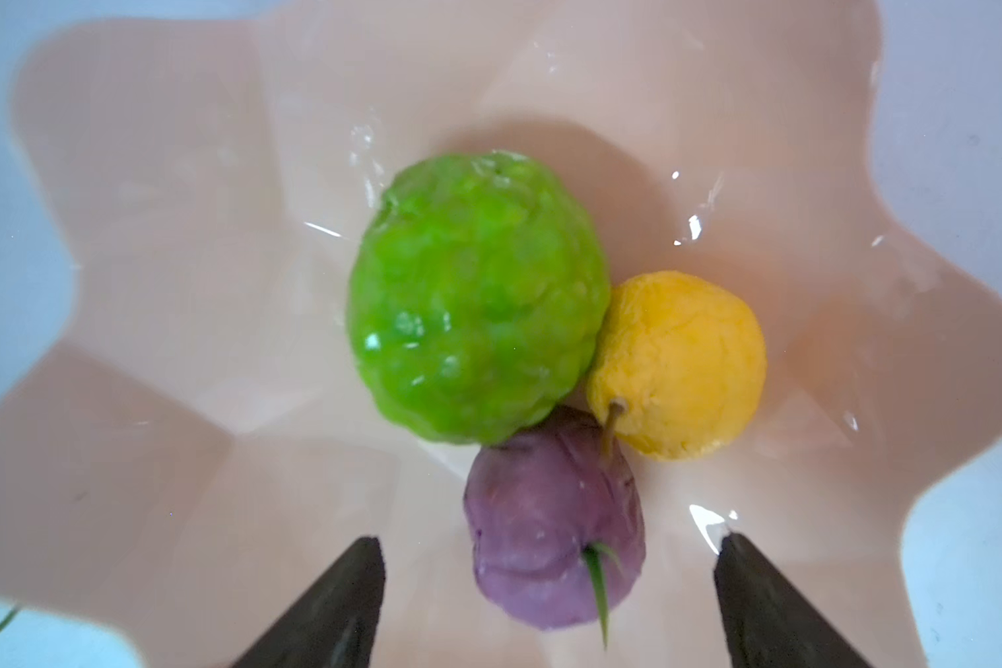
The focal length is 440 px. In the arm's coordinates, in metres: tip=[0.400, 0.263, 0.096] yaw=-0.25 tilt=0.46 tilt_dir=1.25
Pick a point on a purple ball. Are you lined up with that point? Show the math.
Purple ball: at (543, 502)
Where the gripper would land: (545, 512)
Error right in the image: about 0.000 m
Error up in the image: about 0.002 m
Image right, in the arm's axes = (cos(yaw), sin(yaw)) = (cos(-0.25), sin(-0.25)) = (0.969, -0.247)
Image up, in the arm's axes = (-sin(yaw), cos(yaw)) = (0.247, 0.969)
Move = error right * image right + error up * image up = 0.000 * (0.969, -0.247) + 0.002 * (0.247, 0.969) = (0.000, 0.002) m
Goal = tip + move = (0.400, 0.263) + (0.000, 0.002) = (0.400, 0.265) m
Length of the move = sqrt(0.000^2 + 0.002^2) = 0.002 m
Lined up (within 0.02 m)? 0.002 < 0.02, so yes
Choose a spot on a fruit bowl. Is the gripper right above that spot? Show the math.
Fruit bowl: at (187, 459)
Where the gripper would land: (545, 512)
Error right in the image: about -0.106 m
Error up in the image: about 0.008 m
Image right, in the arm's axes = (cos(yaw), sin(yaw)) = (cos(-0.25), sin(-0.25)) = (0.969, -0.247)
Image up, in the arm's axes = (-sin(yaw), cos(yaw)) = (0.247, 0.969)
Move = error right * image right + error up * image up = -0.106 * (0.969, -0.247) + 0.008 * (0.247, 0.969) = (-0.101, 0.034) m
Goal = tip + move = (0.400, 0.263) + (-0.101, 0.034) = (0.299, 0.297) m
Length of the move = sqrt((-0.101)^2 + 0.034^2) = 0.107 m
Lined up (within 0.02 m)? 0.107 >= 0.02, so no
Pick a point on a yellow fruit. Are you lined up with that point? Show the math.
Yellow fruit: at (679, 356)
Where the gripper would land: (545, 512)
Error right in the image: about 0.034 m
Error up in the image: about 0.038 m
Image right, in the arm's axes = (cos(yaw), sin(yaw)) = (cos(-0.25), sin(-0.25)) = (0.969, -0.247)
Image up, in the arm's axes = (-sin(yaw), cos(yaw)) = (0.247, 0.969)
Move = error right * image right + error up * image up = 0.034 * (0.969, -0.247) + 0.038 * (0.247, 0.969) = (0.042, 0.028) m
Goal = tip + move = (0.400, 0.263) + (0.042, 0.028) = (0.442, 0.291) m
Length of the move = sqrt(0.042^2 + 0.028^2) = 0.050 m
Lined up (within 0.02 m)? 0.050 >= 0.02, so no
